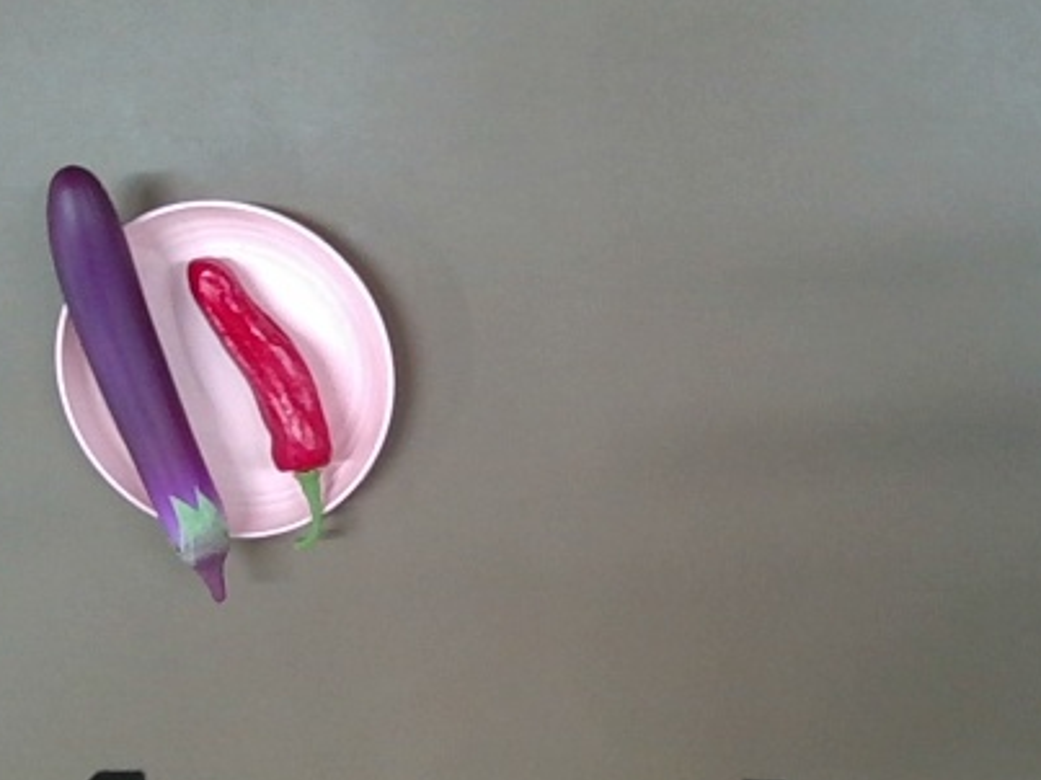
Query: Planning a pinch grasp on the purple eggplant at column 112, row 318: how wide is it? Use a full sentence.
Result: The true width of the purple eggplant at column 112, row 318 is 4 cm.
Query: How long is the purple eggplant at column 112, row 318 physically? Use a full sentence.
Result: Measured along its longest side, the purple eggplant at column 112, row 318 is about 24 cm.
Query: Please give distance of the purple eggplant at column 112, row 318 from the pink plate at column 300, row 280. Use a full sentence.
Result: The real-world distance between the purple eggplant at column 112, row 318 and the pink plate at column 300, row 280 is approximately 11 cm.
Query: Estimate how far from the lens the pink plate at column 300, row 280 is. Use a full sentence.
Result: From the lens, the pink plate at column 300, row 280 is about 58 cm away.
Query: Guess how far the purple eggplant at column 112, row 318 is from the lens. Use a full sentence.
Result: The camera is separated from the purple eggplant at column 112, row 318 by 53 cm.
